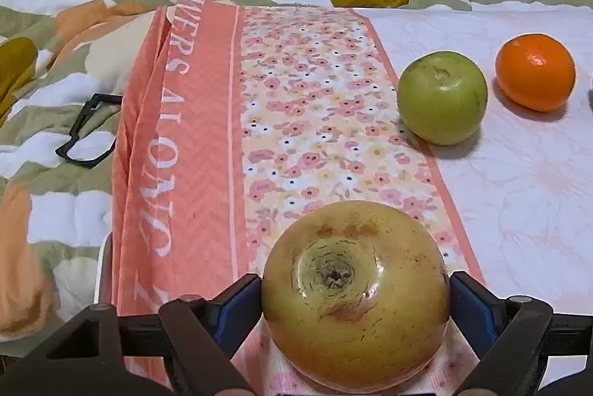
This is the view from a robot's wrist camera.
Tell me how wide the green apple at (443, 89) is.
51 millimetres
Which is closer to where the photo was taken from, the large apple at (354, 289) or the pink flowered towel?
the large apple
